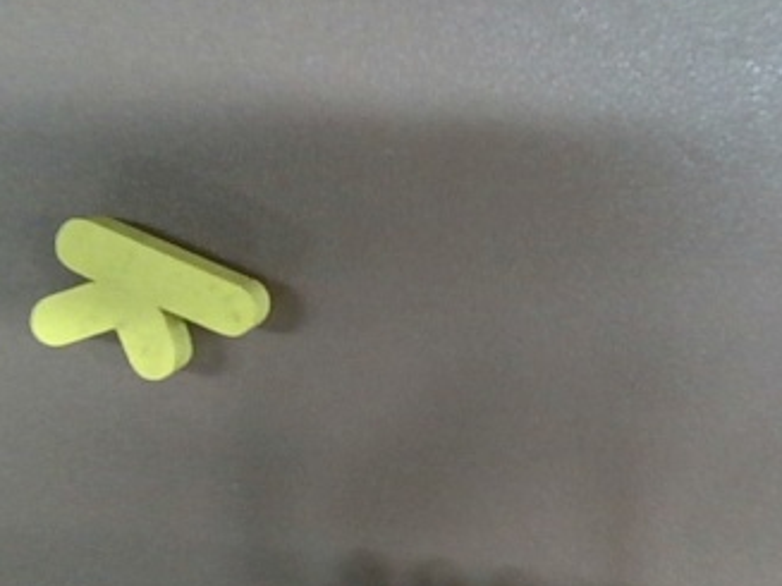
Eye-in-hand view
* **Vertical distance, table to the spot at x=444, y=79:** 0 cm
